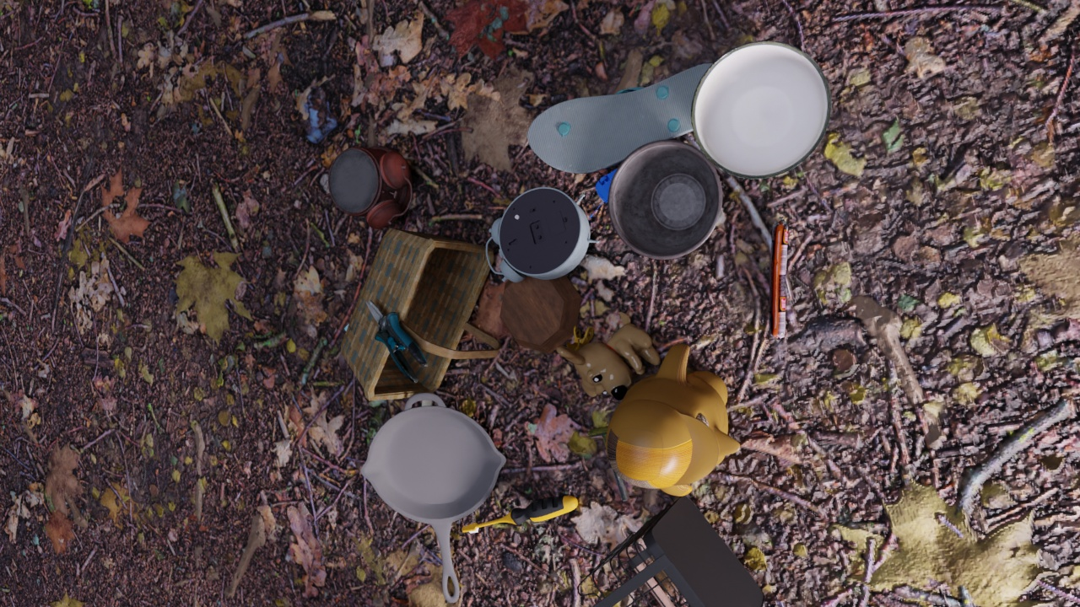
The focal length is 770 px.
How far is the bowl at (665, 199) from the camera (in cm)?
97.3
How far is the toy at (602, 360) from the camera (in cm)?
102.1
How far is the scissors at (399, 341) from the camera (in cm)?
102.3
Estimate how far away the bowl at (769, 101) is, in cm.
90.6
